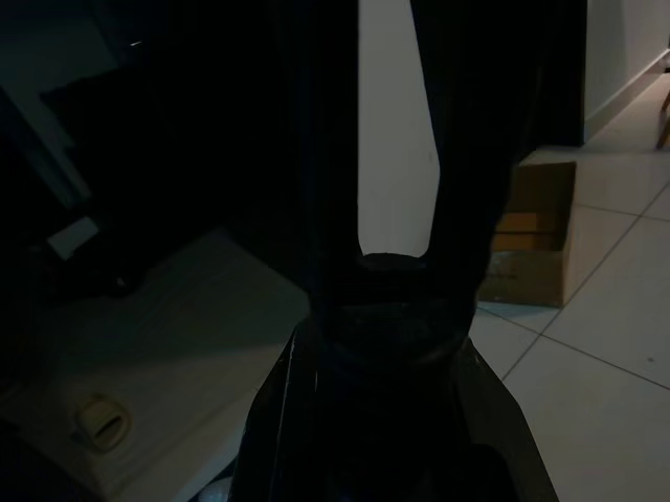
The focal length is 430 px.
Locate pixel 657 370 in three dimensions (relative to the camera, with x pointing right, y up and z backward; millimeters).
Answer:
(658, -248, -859)

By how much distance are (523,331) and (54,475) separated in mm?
1095

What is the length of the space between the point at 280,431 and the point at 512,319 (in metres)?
1.101

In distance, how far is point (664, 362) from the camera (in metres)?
0.867

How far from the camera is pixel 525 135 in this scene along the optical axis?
0.061m

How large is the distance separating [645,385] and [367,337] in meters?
1.029

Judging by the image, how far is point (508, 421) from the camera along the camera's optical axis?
7.0 cm

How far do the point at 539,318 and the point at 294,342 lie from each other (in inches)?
42.82

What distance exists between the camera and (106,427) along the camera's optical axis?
112.6cm

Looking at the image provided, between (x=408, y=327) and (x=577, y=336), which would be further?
(x=577, y=336)

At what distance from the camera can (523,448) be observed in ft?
0.217

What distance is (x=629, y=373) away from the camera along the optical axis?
2.852 ft

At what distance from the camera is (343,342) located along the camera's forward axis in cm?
6.4

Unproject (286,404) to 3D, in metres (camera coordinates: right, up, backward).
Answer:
(-0.008, -0.026, -0.070)

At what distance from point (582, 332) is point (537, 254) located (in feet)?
0.679

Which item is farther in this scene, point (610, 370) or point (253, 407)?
point (610, 370)

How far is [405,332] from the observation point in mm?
65

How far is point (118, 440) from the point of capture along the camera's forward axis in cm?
110.9

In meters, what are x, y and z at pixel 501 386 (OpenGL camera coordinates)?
(0.030, -0.025, -0.076)

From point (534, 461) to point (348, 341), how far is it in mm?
34

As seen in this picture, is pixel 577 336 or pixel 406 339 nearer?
pixel 406 339
